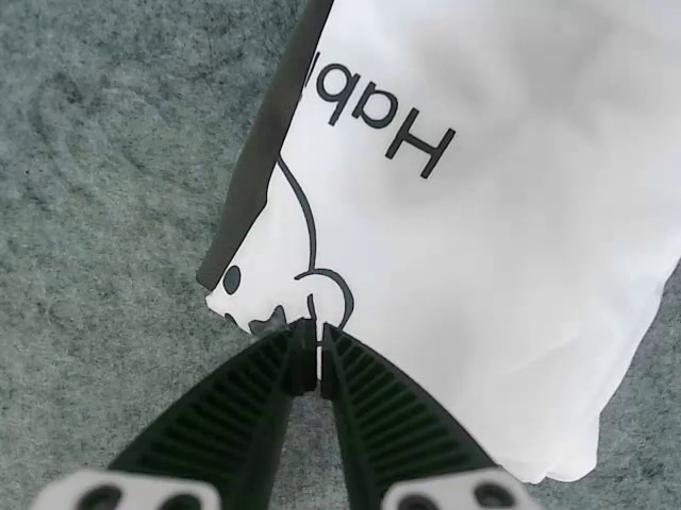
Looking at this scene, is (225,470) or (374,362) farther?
(374,362)

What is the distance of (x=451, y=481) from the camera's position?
0.075m

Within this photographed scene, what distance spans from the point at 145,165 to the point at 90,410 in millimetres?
134

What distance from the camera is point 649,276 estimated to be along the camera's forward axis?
0.152 m

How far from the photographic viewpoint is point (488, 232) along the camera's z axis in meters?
0.161

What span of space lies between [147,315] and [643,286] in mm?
209

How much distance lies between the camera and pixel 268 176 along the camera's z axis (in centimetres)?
17.5

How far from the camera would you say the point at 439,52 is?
0.152 m

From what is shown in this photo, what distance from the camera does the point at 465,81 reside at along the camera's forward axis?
0.153m

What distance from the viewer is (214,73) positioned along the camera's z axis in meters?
0.206

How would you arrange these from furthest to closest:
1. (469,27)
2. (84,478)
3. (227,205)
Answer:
1. (227,205)
2. (469,27)
3. (84,478)

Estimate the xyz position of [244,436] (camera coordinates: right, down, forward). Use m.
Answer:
(-0.017, 0.034, 0.090)

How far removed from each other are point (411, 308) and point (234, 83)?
0.400 feet

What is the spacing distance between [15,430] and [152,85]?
0.642 ft

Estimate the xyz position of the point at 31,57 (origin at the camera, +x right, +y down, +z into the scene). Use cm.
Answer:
(-12.8, -8.2, 20.3)

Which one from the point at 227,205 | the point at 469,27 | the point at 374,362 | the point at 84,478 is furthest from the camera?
the point at 227,205

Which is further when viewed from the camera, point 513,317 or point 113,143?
point 113,143

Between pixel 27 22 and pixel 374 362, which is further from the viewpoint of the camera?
pixel 27 22

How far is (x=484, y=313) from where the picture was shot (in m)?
0.163

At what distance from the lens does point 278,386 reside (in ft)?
0.346

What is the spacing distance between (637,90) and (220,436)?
14.7 cm

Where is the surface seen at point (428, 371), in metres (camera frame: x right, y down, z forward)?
(0.032, 0.042, 0.169)

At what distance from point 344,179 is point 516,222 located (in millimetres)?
58
